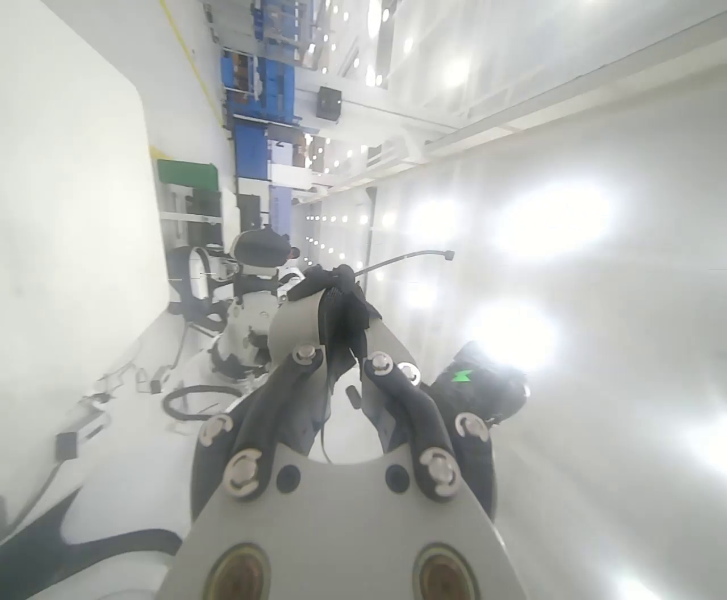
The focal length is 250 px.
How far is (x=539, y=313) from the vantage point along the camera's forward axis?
3573 millimetres

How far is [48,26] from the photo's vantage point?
37.6cm

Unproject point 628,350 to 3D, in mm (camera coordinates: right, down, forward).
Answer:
(3034, 570, 2762)

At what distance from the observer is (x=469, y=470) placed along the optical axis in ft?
0.21

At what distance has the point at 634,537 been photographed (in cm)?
268.4

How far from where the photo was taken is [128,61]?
1.86 m

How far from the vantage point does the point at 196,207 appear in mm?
2543

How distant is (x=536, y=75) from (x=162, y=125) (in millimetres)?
4467

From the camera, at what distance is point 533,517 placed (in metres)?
3.57

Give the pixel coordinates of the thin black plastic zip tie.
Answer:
(397,259)

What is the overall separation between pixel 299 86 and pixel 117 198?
570.1 cm

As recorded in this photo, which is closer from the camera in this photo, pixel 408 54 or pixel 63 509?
pixel 63 509

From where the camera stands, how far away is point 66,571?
345 mm

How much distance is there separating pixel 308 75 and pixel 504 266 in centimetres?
491.2

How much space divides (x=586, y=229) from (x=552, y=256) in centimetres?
45.8

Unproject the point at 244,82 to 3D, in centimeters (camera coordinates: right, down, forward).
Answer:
(-192.6, -393.8, 464.8)

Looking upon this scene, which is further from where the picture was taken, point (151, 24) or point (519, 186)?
point (519, 186)

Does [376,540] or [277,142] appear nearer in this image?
[376,540]
